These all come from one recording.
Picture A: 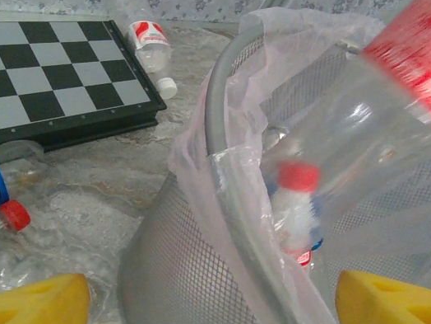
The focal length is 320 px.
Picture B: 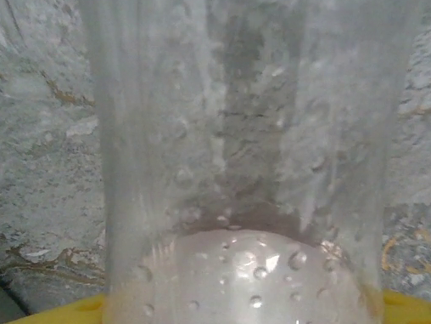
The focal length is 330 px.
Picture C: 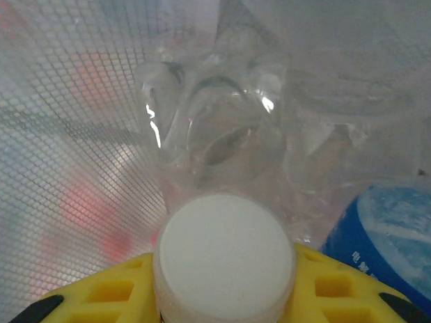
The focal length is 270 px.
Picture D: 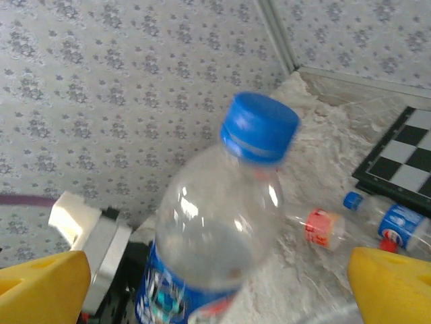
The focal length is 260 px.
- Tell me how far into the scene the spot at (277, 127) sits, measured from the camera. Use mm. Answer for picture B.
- approx. 102 mm
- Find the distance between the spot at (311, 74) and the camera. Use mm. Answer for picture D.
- approx. 762 mm
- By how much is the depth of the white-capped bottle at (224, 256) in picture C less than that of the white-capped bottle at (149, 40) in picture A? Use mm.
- 424 mm
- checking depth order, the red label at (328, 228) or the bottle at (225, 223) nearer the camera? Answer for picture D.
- the bottle
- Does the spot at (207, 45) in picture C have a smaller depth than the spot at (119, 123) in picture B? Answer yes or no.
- no
